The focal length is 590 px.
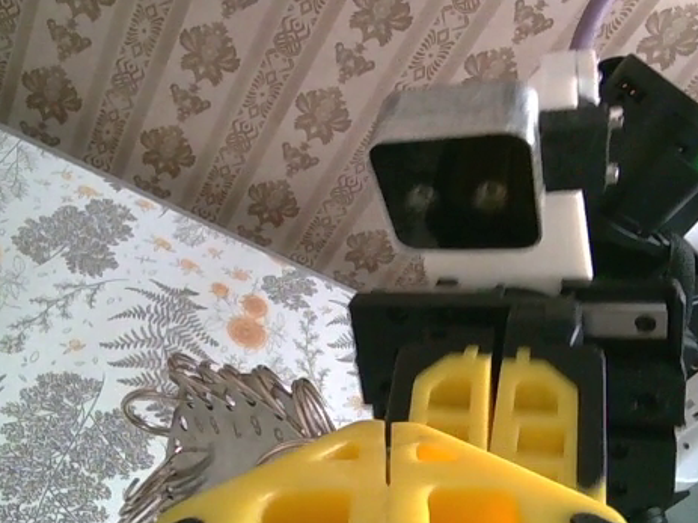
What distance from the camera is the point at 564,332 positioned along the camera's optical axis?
0.154 meters

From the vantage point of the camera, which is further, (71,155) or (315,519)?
(71,155)

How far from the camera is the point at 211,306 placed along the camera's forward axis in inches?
23.29

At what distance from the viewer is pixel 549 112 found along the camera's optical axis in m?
0.137

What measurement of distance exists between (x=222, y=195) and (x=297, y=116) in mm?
146

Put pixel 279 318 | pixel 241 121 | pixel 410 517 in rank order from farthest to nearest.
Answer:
pixel 241 121
pixel 279 318
pixel 410 517

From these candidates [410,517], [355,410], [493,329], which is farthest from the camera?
[355,410]

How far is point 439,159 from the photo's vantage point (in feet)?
0.472

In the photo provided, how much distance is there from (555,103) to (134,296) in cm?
48.8

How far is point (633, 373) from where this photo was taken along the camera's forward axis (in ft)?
0.568

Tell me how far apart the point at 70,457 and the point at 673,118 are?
421 mm

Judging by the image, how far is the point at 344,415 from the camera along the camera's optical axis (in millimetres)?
576

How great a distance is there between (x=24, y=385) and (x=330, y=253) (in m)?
0.420

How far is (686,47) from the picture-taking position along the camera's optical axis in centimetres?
61.0

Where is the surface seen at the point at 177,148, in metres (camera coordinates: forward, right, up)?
(0.712, -0.207, 0.137)

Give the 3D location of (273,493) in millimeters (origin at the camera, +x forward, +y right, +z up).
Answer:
(72, -9, -28)

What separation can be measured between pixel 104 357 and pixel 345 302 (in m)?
0.294

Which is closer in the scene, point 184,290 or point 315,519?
point 315,519

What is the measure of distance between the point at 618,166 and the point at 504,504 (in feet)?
0.578

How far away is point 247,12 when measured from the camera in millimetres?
616

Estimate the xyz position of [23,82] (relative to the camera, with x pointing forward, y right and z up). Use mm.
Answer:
(675, -372, 205)

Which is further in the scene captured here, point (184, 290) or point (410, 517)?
point (184, 290)

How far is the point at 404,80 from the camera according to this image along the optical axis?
2.128ft
